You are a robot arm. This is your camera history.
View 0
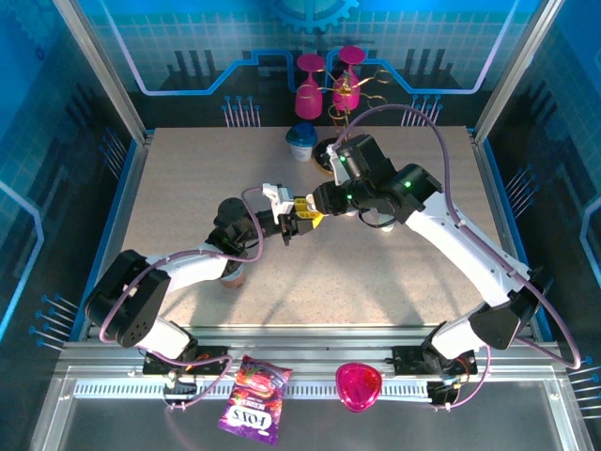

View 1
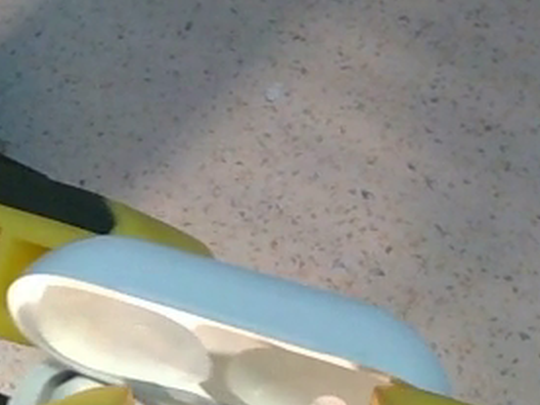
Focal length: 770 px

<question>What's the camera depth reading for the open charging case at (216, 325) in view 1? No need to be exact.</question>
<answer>~4 in.</answer>
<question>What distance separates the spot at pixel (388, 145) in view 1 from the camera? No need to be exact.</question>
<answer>~15 in.</answer>
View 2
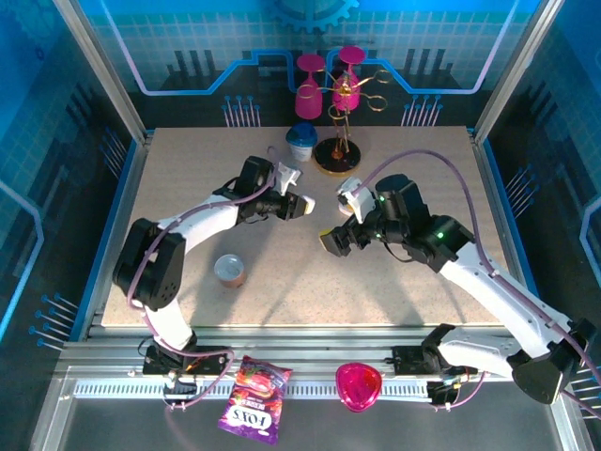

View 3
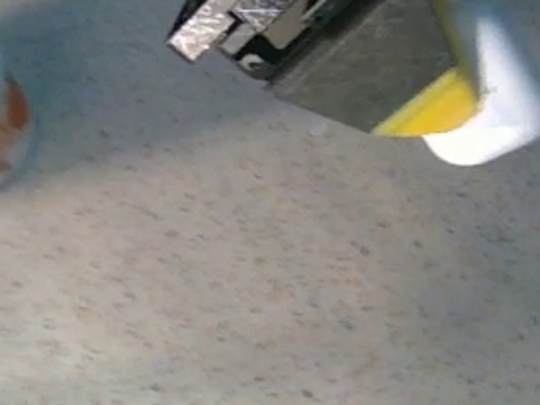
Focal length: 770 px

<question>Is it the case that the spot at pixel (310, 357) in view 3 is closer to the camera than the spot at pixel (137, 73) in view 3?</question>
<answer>Yes.</answer>
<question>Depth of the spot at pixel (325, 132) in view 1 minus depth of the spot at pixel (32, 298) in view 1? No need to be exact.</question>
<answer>~11 in.</answer>
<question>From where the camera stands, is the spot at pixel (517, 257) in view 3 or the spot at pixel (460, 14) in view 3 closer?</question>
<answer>The spot at pixel (460, 14) in view 3.</answer>
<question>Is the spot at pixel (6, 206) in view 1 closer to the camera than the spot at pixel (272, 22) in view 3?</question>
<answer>Yes.</answer>
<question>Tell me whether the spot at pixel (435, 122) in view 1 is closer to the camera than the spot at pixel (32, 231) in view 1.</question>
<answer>No.</answer>
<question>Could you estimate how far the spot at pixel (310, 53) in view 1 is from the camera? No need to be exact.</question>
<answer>~16 in.</answer>
